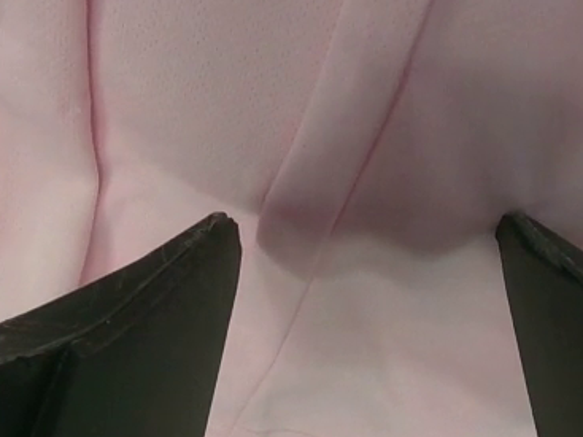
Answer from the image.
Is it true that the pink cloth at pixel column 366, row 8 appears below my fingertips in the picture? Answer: No.
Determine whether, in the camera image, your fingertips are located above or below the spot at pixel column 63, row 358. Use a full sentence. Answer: In the camera image, the fingertips are above the spot at pixel column 63, row 358.
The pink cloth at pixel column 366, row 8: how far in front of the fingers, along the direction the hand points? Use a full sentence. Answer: Measured along the approach axis, the fingertips are short of the pink cloth by 2.0 cm.
